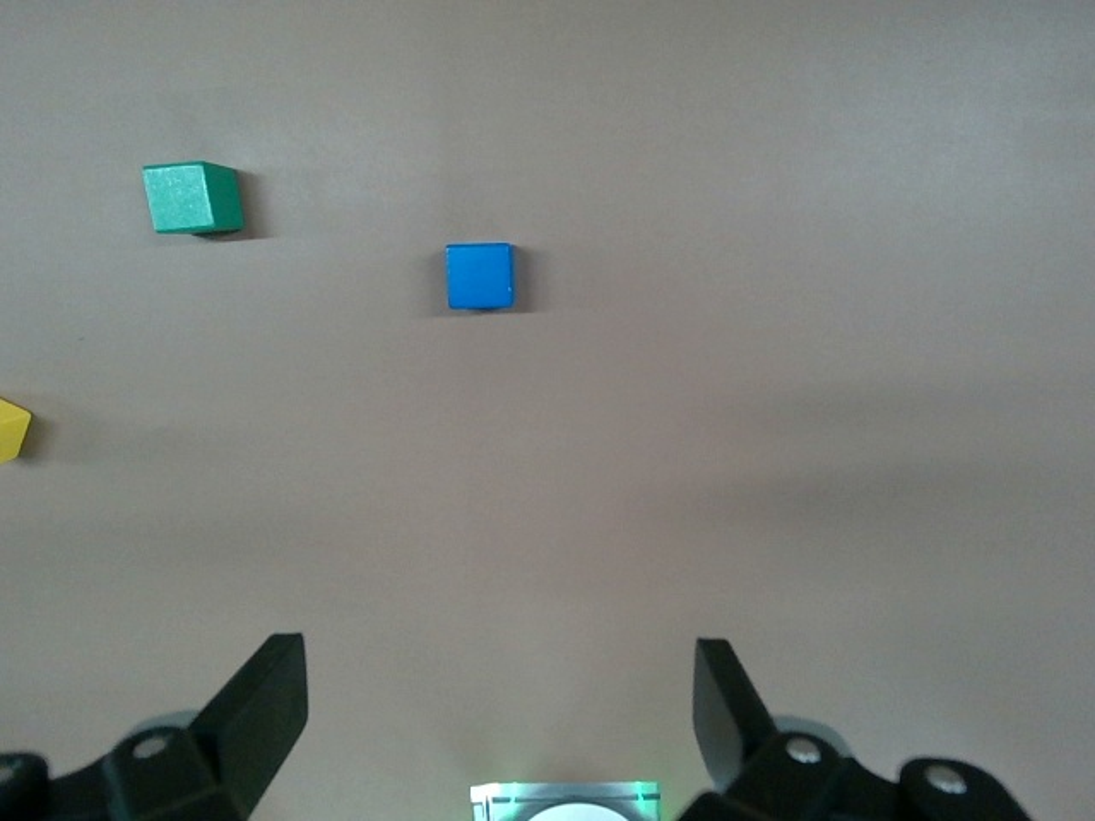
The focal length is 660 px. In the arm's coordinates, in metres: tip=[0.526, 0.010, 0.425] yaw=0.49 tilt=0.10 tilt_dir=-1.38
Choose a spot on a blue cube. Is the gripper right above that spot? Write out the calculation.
Blue cube: pixel (481, 265)
Going straight down, the gripper lands at: (548, 380)
Offset right in the image ≈ -0.048 m
Offset up in the image ≈ 0.098 m
Image right, in the arm's axes = (cos(yaw), sin(yaw)) = (cos(0.49), sin(0.49)) = (0.882, 0.471)
Image up, in the arm's axes = (-sin(yaw), cos(yaw)) = (-0.471, 0.882)
Move = offset right * image right + offset up * image up = -0.048 * (0.882, 0.471) + 0.098 * (-0.471, 0.882) = (-0.088, 0.064) m
Target = tip + move = (0.526, 0.010) + (-0.088, 0.064) = (0.438, 0.074) m
Length of the move = sqrt((-0.088)^2 + 0.064^2) = 0.109 m
Lined up (within 0.02 m)? 0.109 >= 0.02, so no
